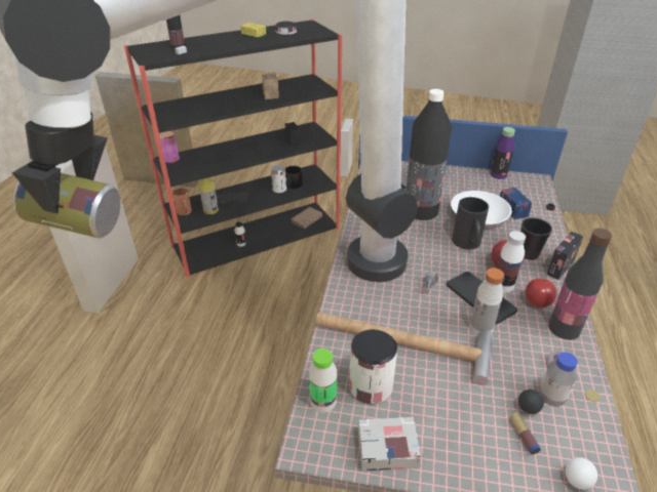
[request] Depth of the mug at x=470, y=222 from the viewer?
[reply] 115.9 centimetres
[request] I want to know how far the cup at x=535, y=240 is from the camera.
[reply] 113.2 centimetres
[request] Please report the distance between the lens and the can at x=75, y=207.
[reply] 68.3 centimetres
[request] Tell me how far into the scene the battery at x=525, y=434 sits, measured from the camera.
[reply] 81.7 centimetres
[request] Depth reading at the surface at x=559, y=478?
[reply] 77.8 centimetres
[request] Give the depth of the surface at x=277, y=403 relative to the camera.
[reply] 193.0 centimetres
